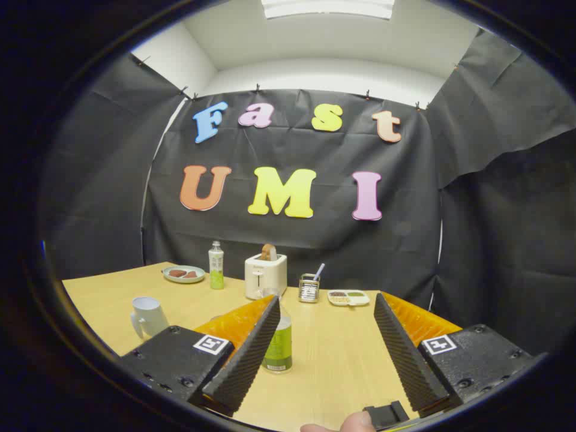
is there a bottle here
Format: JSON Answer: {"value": true}
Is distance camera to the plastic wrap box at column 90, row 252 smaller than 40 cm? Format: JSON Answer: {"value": null}
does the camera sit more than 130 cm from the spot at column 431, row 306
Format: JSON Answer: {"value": false}
